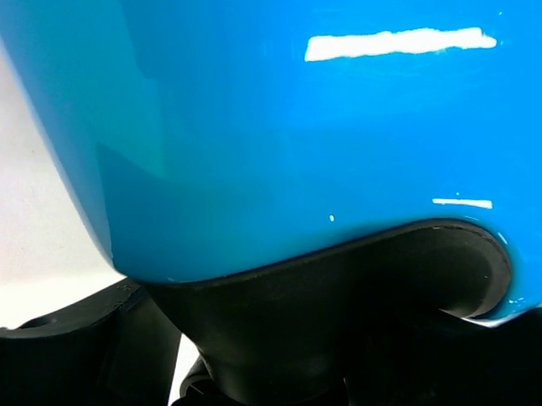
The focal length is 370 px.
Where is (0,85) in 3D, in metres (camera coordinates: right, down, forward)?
(-0.158, -0.069, 0.217)

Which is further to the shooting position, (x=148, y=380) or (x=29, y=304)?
(x=29, y=304)

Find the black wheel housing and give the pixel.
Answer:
(319, 313)

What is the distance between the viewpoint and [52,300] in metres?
0.27

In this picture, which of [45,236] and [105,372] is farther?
[45,236]

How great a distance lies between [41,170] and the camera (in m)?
0.24

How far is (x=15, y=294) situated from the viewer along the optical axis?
261mm

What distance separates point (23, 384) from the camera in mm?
31

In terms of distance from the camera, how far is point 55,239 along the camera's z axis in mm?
253

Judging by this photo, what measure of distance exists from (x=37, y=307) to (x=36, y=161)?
0.11 metres

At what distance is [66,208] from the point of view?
0.25 m

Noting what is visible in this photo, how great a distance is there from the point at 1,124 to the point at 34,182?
0.127 feet

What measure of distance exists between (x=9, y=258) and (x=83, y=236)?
51mm

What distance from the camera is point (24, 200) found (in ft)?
0.79

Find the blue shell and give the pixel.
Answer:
(301, 126)

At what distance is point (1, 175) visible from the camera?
233 mm

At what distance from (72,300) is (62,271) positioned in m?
0.03

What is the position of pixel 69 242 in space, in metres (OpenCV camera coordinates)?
(-0.140, 0.028, 0.256)
